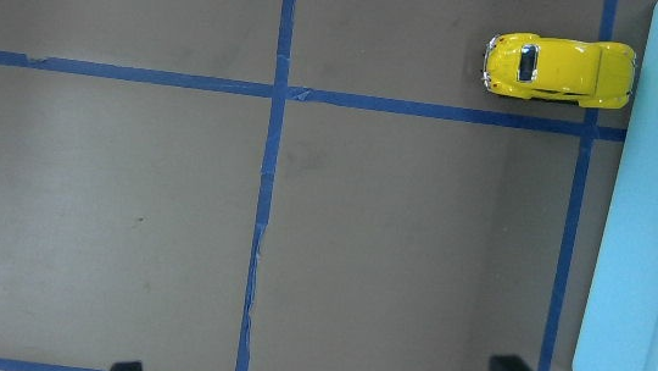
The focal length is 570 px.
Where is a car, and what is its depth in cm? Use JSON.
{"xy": [527, 65], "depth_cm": 39.8}
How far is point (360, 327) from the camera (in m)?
0.450
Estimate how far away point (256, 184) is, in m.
0.437
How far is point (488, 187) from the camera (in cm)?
43.8
